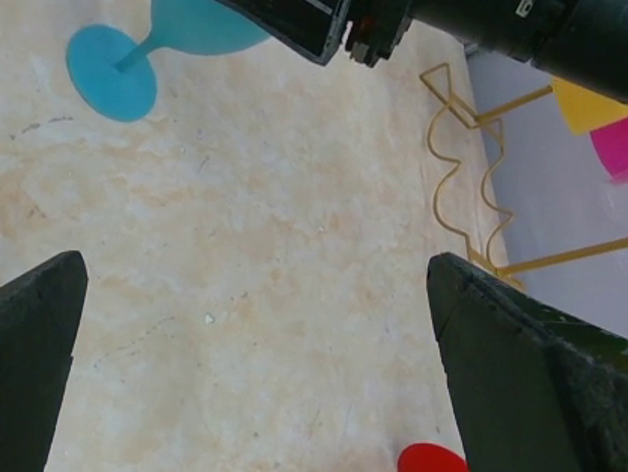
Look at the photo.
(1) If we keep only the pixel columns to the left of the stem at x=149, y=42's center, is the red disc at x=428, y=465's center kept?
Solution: No.
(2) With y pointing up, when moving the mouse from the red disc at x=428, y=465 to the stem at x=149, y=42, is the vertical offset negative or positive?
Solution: Positive.
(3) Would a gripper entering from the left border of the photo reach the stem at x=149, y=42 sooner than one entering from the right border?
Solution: Yes.
